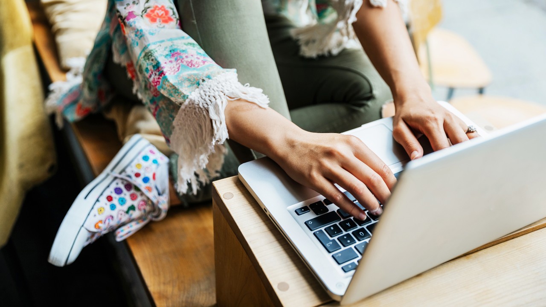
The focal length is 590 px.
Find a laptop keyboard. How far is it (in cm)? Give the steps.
Pixel: (338, 230)
Endpoints: (299, 206), (364, 251)
Size in pixels = √((364 − 299)² + (251 − 206)²) = 79 px
Real size ≈ 8.4 cm
Distance from the camera = focal length × real size ÷ size in pixels = 590 × 8.4 ÷ 79 = 62.7 cm
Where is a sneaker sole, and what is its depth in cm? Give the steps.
Pixel: (89, 201)
Endpoints: (50, 262), (137, 135)
Size in pixels = √((137 − 50)² + (262 − 135)²) = 154 px
Real size ≈ 25.5 cm
Distance from the camera = focal length × real size ÷ size in pixels = 590 × 25.5 ÷ 154 = 97.7 cm
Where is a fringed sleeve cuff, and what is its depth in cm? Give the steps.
Pixel: (206, 128)
Endpoints: (178, 190), (232, 71)
Size in pixels = √((232 − 178)² + (190 − 71)²) = 131 px
Real size ≈ 17.5 cm
Distance from the camera = focal length × real size ÷ size in pixels = 590 × 17.5 ÷ 131 = 78.8 cm
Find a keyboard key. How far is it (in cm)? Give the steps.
Pixel: (323, 221)
Endpoints: (307, 226), (339, 215)
Size in pixels = √((339 − 307)² + (226 − 215)²) = 34 px
Real size ≈ 3.7 cm
Distance from the camera = focal length × real size ÷ size in pixels = 590 × 3.7 ÷ 34 = 64.2 cm
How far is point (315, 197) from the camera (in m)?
0.68
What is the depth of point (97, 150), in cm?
124.0
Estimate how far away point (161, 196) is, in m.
1.05
